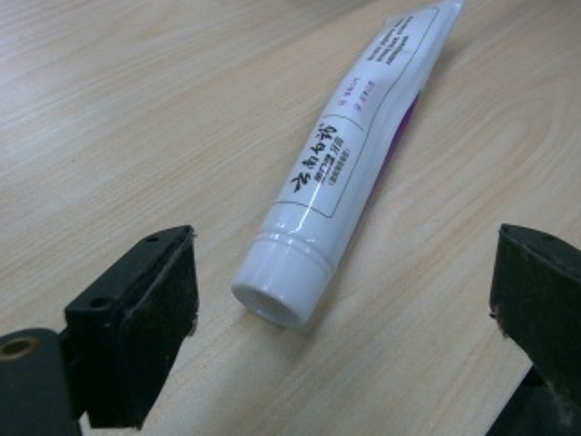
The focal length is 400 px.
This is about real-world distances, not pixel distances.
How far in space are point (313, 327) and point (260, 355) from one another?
0.065 feet

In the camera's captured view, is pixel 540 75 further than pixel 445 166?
Yes

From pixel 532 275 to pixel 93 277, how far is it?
0.451 ft

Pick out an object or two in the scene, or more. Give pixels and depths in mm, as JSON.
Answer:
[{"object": "tube", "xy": [338, 171], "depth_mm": 136}]

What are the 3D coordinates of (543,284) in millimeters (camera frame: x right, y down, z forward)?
(50, 13, 75)

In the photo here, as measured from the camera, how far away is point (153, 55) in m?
0.215

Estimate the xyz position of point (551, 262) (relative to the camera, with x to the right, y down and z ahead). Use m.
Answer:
(0.051, 0.009, 0.073)

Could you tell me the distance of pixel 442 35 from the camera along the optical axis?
191 mm

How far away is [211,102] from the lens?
0.641 feet

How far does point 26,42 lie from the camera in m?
0.217

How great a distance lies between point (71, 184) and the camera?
6.57 inches

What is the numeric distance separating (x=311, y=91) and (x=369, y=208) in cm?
7.5

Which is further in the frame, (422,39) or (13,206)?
(422,39)

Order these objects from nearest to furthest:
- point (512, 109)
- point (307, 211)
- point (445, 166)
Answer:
1. point (307, 211)
2. point (445, 166)
3. point (512, 109)

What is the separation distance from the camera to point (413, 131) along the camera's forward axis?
0.188m

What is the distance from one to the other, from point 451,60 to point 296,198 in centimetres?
15.3

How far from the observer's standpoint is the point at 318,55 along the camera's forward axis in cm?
21.9

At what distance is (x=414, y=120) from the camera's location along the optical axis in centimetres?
19.2
